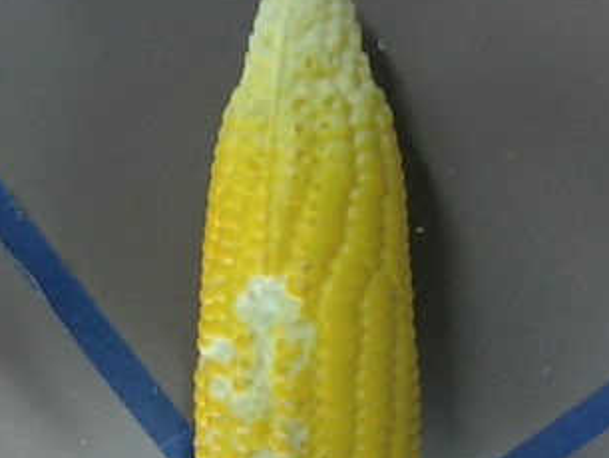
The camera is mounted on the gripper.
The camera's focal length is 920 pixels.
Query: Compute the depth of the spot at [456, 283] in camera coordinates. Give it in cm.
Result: 22.9 cm
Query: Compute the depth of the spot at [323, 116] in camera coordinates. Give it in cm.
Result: 18.7 cm
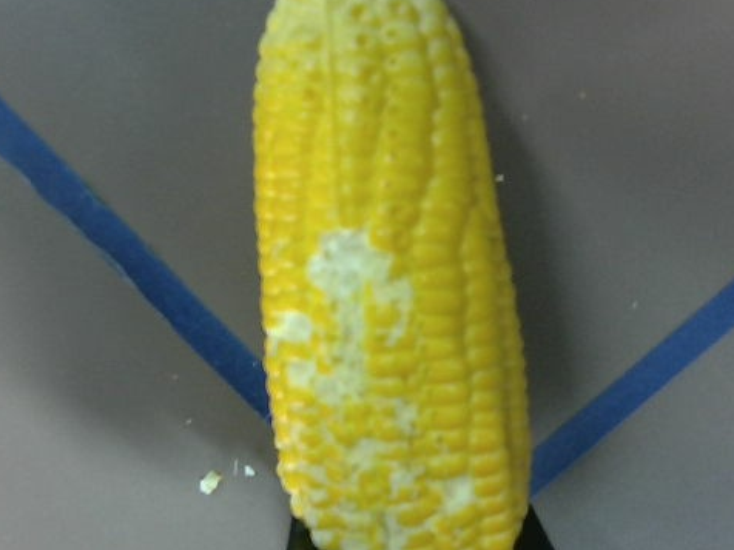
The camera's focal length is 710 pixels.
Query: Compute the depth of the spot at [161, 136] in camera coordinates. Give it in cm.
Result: 15.4 cm
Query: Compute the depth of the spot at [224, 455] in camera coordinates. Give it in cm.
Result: 16.6 cm
